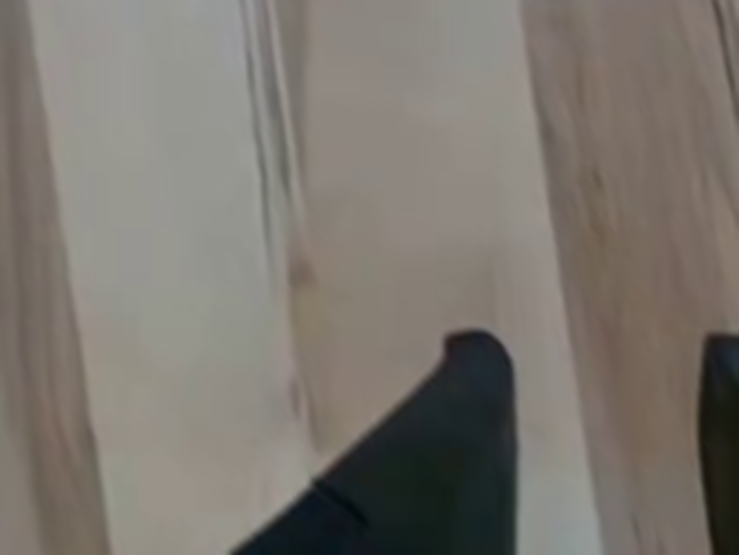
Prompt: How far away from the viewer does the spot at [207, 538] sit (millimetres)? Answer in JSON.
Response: {"estimate_mm": 219}

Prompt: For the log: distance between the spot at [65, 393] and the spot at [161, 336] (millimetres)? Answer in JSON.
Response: {"estimate_mm": 20}

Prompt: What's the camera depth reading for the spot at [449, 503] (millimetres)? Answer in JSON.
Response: {"estimate_mm": 72}

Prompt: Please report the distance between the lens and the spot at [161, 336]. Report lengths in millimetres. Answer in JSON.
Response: {"estimate_mm": 218}

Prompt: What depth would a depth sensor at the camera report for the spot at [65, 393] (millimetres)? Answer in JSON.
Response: {"estimate_mm": 220}

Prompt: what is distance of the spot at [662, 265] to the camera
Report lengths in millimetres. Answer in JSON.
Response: {"estimate_mm": 208}

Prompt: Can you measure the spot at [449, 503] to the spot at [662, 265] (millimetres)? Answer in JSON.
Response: {"estimate_mm": 146}

